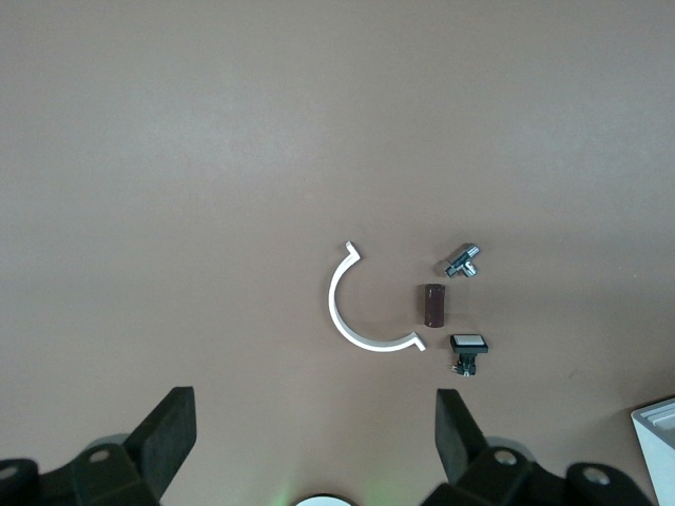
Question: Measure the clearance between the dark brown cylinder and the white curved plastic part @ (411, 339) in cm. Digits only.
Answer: 2

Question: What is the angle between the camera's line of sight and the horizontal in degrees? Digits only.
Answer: 79

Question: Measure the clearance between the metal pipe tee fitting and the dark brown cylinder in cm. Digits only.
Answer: 2

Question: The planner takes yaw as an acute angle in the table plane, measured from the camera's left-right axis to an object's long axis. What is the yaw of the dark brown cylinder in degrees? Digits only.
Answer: 89

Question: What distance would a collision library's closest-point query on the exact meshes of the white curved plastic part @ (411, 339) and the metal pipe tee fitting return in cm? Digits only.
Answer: 9

